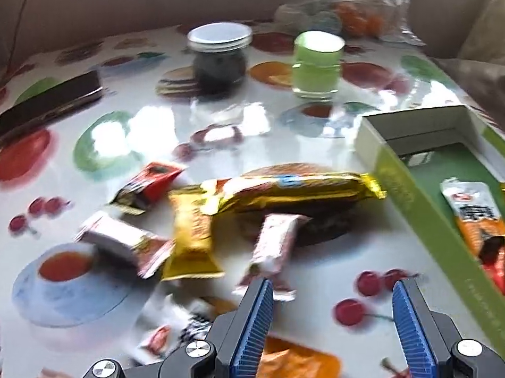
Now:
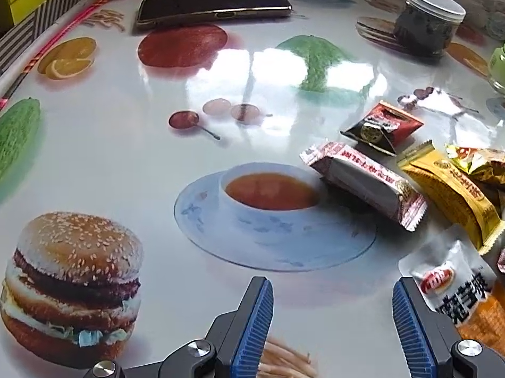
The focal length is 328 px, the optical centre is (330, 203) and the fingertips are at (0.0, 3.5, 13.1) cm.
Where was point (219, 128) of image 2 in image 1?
[37, 224]
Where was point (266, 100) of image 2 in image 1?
[69, 188]
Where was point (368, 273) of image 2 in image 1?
[122, 319]
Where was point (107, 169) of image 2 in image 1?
out of view
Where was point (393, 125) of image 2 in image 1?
[146, 183]
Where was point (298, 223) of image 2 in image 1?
[78, 288]
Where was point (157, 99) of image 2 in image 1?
[3, 209]
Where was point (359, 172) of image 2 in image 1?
[106, 238]
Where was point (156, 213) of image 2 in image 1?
[2, 299]
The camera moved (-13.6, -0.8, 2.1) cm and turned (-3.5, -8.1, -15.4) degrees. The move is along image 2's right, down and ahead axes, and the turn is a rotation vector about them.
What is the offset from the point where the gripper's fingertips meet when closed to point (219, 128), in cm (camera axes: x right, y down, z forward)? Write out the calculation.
Match in image 1: (37, 224)
Lens distortion: too large to triangulate
Depth by eye ~ 19.7 cm
Right of the camera ~ -7.0 cm
Down from the camera ~ -4.8 cm
Offset = (right, down, depth) - fingertips = (-7.0, -4.8, 19.7) - (0.0, 3.5, 13.1) = (-7.0, -8.3, 6.6) cm
Between the fingers? no
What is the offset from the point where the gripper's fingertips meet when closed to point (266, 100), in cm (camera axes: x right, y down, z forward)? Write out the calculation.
Match in image 1: (69, 188)
Lens distortion: too large to triangulate
Depth by eye ~ 22.0 cm
Right of the camera ~ -4.5 cm
Down from the camera ~ -7.3 cm
Offset = (right, down, depth) - fingertips = (-4.5, -7.3, 22.0) - (0.0, 3.5, 13.1) = (-4.5, -10.8, 8.9) cm
Between the fingers? no
